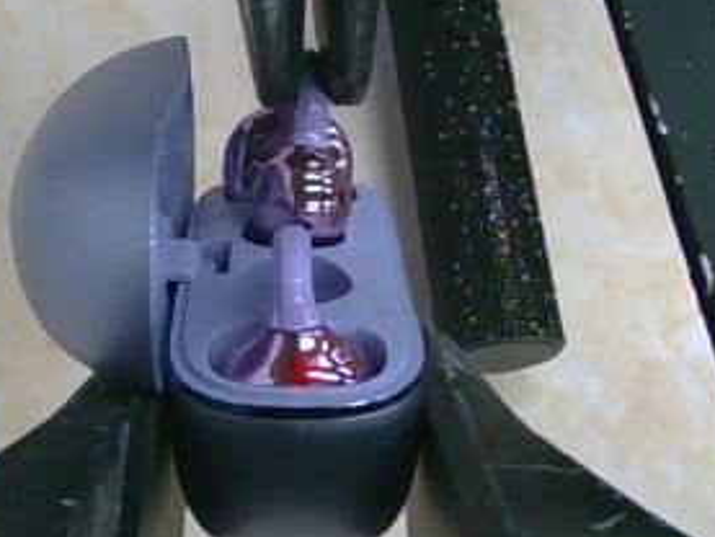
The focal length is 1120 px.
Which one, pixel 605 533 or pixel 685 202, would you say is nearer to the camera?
pixel 605 533

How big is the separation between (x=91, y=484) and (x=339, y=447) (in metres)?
0.027

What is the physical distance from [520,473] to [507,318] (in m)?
0.245

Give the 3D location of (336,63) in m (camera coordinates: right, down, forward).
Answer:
(-0.003, -0.024, 0.132)

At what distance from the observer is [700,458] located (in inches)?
14.83

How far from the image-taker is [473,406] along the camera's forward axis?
11.4 cm

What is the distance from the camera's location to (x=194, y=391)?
0.361 feet

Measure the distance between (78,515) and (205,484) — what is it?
0.096 ft

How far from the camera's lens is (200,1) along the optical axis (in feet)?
1.303

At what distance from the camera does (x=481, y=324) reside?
341 millimetres

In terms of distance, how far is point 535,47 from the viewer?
1.402ft

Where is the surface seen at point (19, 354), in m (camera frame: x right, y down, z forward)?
(-0.102, 0.026, 0.332)

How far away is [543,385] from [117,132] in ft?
0.897

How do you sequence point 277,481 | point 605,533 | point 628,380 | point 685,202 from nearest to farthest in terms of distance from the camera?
point 605,533 < point 277,481 < point 628,380 < point 685,202

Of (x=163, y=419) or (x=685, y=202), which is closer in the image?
(x=163, y=419)

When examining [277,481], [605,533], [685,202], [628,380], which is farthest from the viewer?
[685,202]

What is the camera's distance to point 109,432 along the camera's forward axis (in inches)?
4.07

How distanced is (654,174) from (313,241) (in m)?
0.306

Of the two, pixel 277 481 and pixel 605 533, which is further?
pixel 277 481

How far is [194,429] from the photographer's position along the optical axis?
11.1cm

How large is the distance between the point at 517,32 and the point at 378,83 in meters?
0.064

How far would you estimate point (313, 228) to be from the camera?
0.438ft

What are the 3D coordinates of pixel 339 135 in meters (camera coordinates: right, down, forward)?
(-0.002, -0.016, 0.137)
